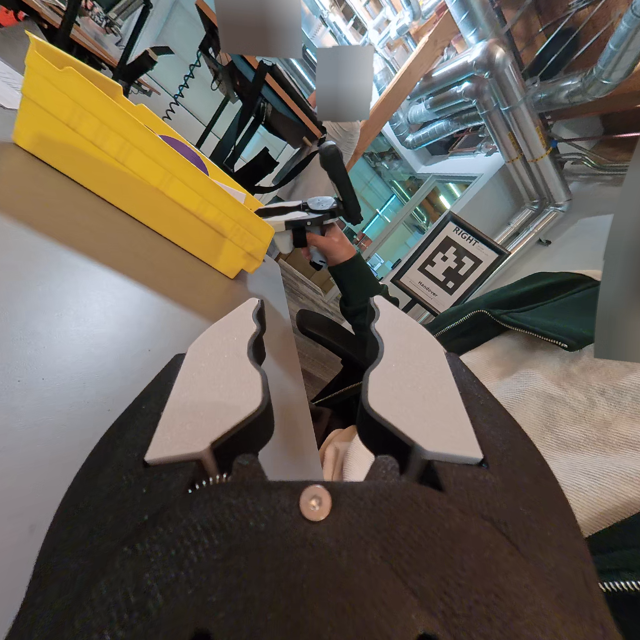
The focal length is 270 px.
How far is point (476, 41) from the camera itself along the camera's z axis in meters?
2.090

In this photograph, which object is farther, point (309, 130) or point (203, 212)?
point (309, 130)

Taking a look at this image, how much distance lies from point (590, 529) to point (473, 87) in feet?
10.013

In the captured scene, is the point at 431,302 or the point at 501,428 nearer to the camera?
the point at 501,428

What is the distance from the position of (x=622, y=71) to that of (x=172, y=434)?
113.04 inches

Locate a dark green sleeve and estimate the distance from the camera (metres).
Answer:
[353,287], 0.474 metres

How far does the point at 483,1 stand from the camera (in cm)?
192.9

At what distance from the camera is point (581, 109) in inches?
86.47

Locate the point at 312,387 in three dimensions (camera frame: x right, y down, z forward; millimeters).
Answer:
(-49, 468, 1851)

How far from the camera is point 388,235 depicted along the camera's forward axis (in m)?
4.172

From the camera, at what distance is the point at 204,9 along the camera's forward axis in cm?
122.0

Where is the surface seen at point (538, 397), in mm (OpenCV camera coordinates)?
(211, 75, 260)

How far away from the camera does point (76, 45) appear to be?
2601 millimetres

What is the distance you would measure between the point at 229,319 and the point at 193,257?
318mm

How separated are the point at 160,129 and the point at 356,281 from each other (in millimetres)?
417

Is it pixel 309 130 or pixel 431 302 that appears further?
pixel 309 130

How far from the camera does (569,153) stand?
2.547 m

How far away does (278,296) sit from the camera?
507 mm
